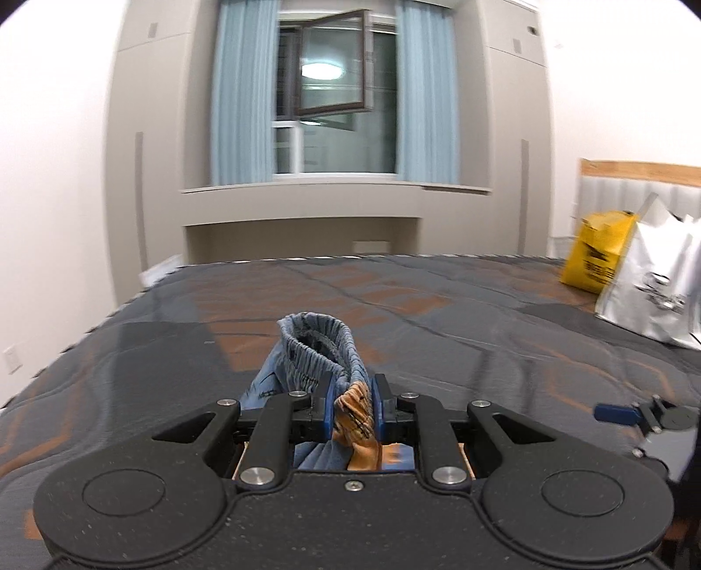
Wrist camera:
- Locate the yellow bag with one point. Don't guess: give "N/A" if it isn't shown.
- (x=600, y=254)
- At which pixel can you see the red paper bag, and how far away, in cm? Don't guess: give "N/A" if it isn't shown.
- N/A
